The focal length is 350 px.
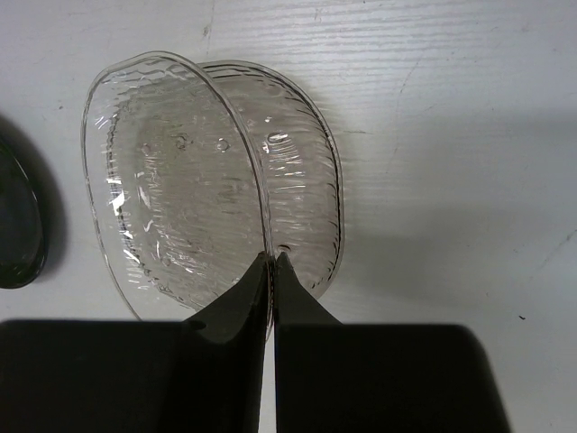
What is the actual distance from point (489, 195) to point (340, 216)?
2.87 inches

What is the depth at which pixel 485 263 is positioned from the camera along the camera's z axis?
177 millimetres

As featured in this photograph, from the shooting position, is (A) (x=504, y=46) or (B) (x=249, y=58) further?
(B) (x=249, y=58)

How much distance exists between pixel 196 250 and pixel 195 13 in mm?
130

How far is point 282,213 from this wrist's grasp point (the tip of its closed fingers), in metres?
0.057

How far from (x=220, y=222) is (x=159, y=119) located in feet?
0.219

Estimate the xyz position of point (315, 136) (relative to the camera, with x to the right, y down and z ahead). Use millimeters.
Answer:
(14, -44, 184)

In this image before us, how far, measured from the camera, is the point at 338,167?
186 mm

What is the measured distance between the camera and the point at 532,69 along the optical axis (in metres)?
0.145

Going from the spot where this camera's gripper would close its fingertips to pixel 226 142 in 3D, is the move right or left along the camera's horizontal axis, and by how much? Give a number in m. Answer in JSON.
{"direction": "left", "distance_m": 0.027}

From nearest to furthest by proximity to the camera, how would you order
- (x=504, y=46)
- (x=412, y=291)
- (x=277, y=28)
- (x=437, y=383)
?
(x=437, y=383) → (x=504, y=46) → (x=277, y=28) → (x=412, y=291)

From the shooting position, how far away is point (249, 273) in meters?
0.117

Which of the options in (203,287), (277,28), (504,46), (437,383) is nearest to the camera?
(437,383)

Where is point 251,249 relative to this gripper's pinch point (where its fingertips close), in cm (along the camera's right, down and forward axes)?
(-1.5, -0.1, 4.8)

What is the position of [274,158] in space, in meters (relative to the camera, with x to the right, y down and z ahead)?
(-0.008, -0.035, 0.193)

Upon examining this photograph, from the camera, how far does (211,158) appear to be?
19.3 centimetres

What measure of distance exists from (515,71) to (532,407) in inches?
6.92

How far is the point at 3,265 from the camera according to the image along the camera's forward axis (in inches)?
11.68

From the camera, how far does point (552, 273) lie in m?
0.168

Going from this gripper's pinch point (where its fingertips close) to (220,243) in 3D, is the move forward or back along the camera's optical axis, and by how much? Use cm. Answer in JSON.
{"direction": "forward", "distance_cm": 5.4}

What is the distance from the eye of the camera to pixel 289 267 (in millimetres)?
125

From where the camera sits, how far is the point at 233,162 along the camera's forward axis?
0.625ft

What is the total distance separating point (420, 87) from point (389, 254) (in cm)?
8.6

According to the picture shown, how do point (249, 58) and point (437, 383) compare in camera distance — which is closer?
point (437, 383)

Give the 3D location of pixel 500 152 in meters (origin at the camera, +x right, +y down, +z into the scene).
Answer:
(0.096, -0.031, 0.159)

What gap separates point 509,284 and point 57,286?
13.25 inches

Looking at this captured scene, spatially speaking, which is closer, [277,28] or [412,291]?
[277,28]
